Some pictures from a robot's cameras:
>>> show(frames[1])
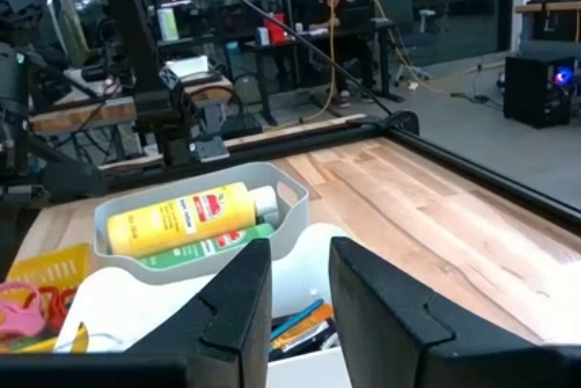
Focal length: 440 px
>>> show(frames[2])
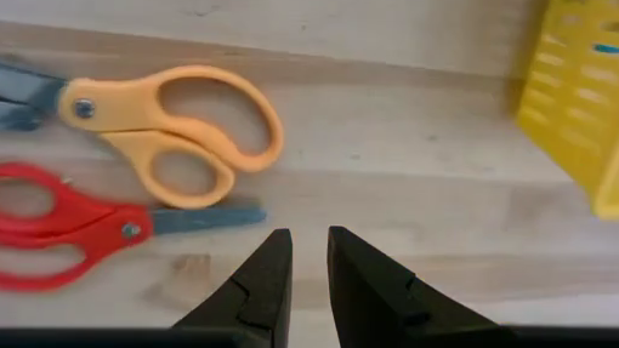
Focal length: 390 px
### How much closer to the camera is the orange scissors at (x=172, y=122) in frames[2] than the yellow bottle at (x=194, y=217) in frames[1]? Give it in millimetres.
254 mm

